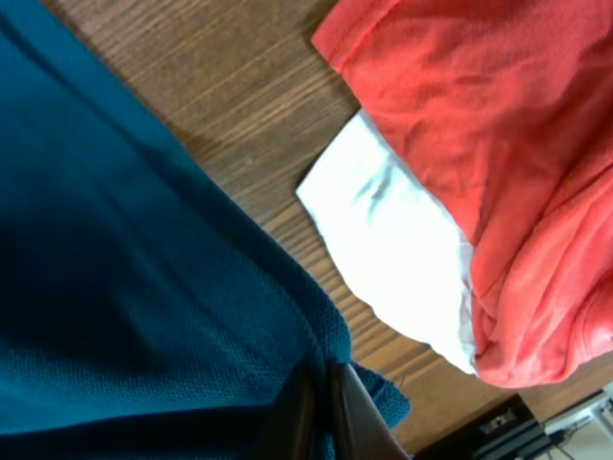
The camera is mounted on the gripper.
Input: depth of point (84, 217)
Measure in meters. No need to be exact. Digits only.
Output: 0.15
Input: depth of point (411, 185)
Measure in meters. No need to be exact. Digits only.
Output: 0.17
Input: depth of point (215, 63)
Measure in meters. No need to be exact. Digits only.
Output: 0.14
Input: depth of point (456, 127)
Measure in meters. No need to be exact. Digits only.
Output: 0.15
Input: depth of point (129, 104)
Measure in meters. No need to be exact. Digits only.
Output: 0.14
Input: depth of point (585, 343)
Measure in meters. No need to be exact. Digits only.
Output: 0.23
